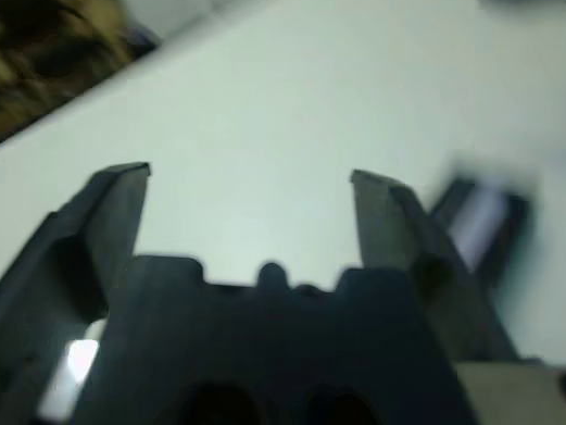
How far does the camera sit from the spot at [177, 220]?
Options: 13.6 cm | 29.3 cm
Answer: 29.3 cm
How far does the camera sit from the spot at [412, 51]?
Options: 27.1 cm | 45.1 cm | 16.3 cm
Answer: 45.1 cm
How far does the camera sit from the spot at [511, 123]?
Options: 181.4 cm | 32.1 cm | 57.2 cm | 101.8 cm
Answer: 32.1 cm
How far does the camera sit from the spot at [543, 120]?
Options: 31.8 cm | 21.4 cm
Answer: 31.8 cm
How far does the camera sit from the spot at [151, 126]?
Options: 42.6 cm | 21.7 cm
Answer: 42.6 cm
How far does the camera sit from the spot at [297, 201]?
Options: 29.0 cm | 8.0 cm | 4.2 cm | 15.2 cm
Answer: 29.0 cm
